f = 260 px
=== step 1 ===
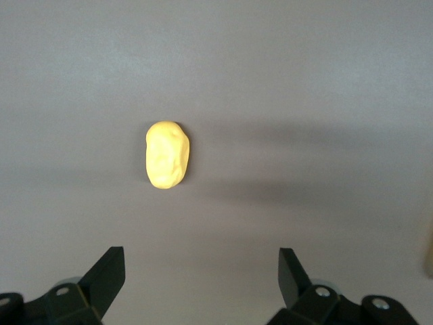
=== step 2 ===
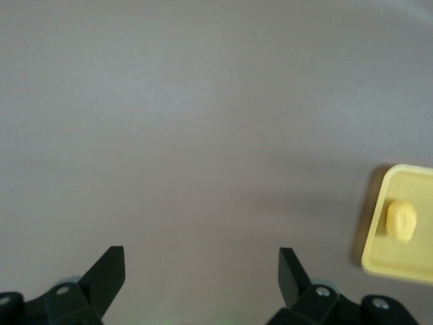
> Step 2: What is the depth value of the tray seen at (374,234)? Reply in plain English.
Roughly 23.8 inches from the viewpoint.
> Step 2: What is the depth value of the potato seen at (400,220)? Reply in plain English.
Roughly 22.7 inches from the viewpoint.
